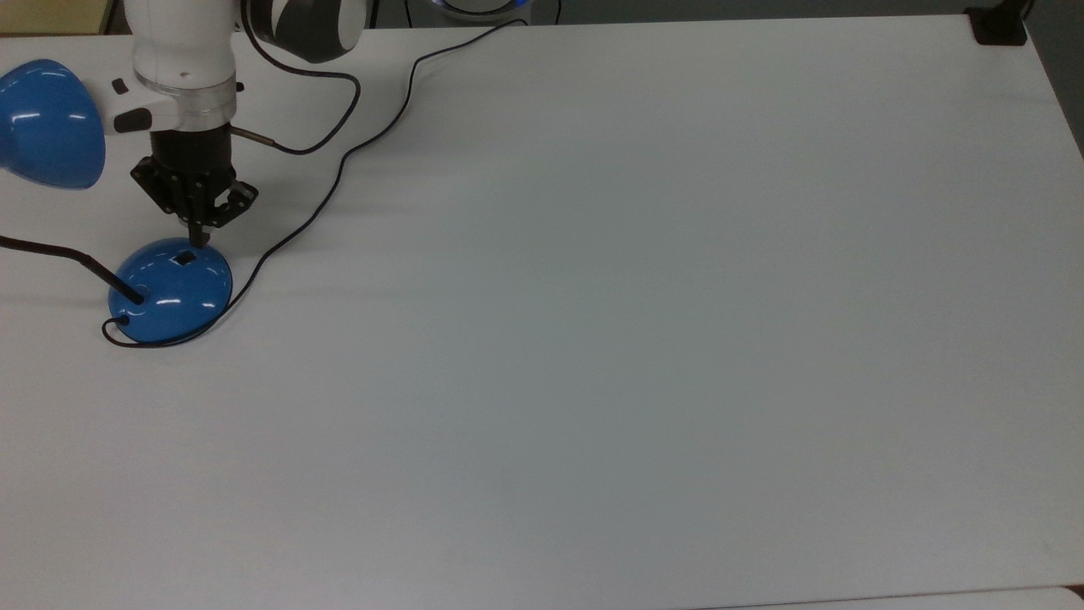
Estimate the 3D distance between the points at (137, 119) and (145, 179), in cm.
13.0
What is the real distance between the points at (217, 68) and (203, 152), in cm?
9.3
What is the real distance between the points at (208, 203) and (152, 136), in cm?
10.1
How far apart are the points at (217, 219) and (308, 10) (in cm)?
25.8
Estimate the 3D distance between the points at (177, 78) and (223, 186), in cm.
14.2
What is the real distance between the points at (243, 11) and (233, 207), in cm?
20.3
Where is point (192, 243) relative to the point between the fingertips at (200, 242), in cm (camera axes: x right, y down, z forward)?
-0.3, 0.2, -1.3
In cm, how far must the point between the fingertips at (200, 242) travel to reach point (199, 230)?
3.3
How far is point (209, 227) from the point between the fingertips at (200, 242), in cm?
3.5
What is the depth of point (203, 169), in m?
0.744
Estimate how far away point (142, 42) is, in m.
0.642
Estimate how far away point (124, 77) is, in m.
0.676
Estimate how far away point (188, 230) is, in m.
0.830
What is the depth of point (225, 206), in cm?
82.3
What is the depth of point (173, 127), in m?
0.693
